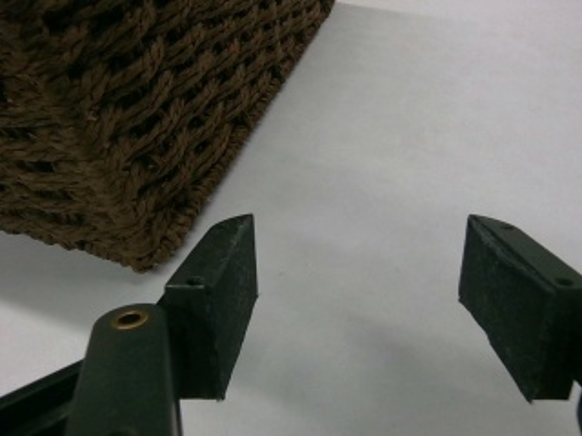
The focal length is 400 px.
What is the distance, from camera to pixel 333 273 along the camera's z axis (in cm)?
14.3

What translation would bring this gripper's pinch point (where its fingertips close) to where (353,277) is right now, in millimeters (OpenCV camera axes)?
(4, 15, 31)

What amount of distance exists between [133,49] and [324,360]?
105mm

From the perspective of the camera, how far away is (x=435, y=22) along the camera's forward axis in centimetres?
27.0

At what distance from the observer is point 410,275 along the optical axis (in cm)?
14.0

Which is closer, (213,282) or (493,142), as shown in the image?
(213,282)

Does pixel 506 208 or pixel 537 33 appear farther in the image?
pixel 537 33

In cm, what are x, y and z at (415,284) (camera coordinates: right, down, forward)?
(4.5, 2.4, 13.8)

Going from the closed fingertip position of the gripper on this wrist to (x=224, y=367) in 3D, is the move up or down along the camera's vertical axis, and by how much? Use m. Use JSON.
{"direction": "down", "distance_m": 0.022}

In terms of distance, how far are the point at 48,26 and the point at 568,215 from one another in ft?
0.60

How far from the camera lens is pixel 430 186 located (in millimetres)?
168

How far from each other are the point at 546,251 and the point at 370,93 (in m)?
0.16

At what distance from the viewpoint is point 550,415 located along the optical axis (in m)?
0.11

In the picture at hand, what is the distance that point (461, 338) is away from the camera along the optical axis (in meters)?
0.12

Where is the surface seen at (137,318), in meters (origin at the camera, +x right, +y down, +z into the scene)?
(-0.026, 0.017, 0.069)

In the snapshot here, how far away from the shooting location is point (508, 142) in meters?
0.18

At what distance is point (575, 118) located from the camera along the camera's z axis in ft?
0.63

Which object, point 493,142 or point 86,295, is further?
point 493,142

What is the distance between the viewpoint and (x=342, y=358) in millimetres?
123

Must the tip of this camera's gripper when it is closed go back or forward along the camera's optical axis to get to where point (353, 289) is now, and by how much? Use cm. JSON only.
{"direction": "forward", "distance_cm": 2.7}

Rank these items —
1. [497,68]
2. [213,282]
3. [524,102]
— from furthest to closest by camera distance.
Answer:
1. [497,68]
2. [524,102]
3. [213,282]

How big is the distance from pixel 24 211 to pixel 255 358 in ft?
0.30

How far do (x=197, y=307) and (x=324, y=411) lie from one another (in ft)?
0.21

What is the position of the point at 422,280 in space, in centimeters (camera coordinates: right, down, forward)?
(4.8, 2.3, 13.9)

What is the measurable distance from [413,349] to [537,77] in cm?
19.1

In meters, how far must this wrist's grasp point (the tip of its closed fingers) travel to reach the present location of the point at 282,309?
0.04

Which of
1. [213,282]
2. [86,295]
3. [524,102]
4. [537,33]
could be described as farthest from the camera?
[537,33]
